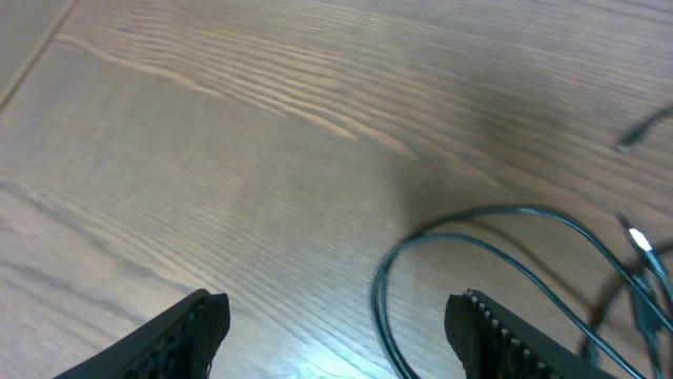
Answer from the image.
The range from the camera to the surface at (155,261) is thirty-three centimetres.
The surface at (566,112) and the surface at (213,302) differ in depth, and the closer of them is the surface at (213,302).
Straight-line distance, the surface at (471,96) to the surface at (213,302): twenty-nine centimetres.
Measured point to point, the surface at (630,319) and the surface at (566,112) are seventeen centimetres apart.
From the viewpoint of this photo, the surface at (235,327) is twenty-nine centimetres away.
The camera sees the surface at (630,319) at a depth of twenty-four centimetres.
